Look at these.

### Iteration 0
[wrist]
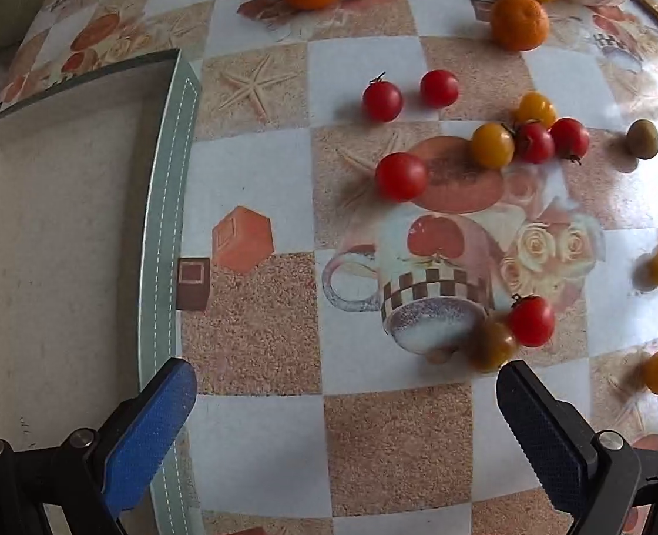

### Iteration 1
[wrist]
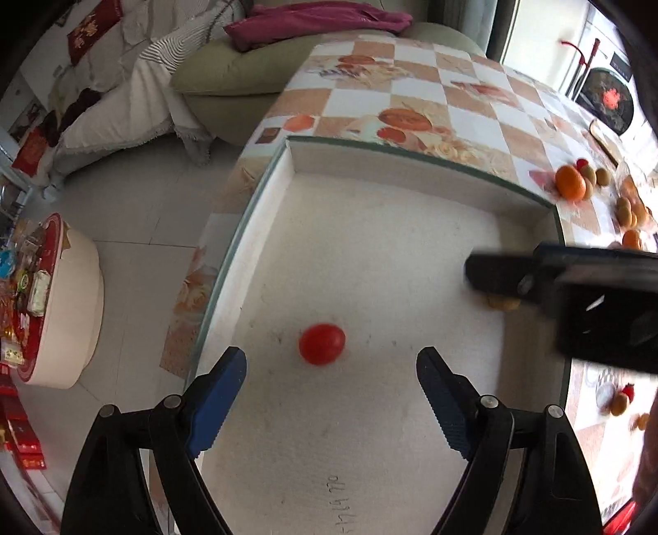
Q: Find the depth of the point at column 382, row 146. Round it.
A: 15 centimeters
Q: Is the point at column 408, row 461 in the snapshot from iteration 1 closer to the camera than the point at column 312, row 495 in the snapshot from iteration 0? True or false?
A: True
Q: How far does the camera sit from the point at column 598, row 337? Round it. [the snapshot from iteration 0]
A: 14 centimeters
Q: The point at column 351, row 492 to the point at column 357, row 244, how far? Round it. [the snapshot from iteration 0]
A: 11 centimeters
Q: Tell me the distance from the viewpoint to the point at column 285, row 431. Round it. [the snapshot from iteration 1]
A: 12 centimeters
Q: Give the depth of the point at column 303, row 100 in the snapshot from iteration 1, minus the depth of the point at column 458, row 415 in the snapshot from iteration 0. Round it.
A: 8 centimeters
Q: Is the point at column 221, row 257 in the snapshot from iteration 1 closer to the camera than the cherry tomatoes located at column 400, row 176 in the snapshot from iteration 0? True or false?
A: False
